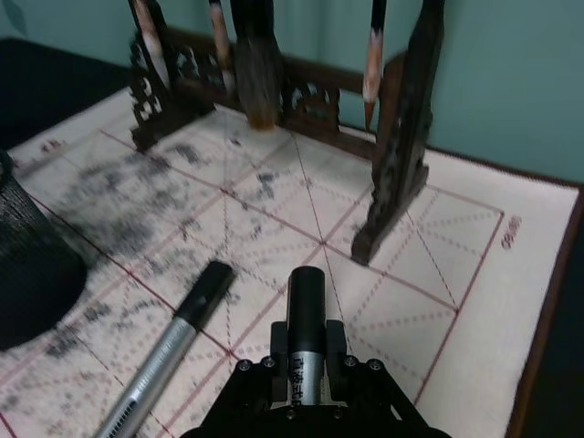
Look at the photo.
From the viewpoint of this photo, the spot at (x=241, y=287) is 241 millimeters away.
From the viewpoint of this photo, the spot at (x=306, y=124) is 263 millimeters away.
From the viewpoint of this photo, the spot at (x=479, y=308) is 217 millimeters away.
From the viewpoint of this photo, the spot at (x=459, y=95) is 296 millimeters away.
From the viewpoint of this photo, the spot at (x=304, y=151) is 340 millimeters away.
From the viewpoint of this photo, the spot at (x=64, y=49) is 579 millimeters away.
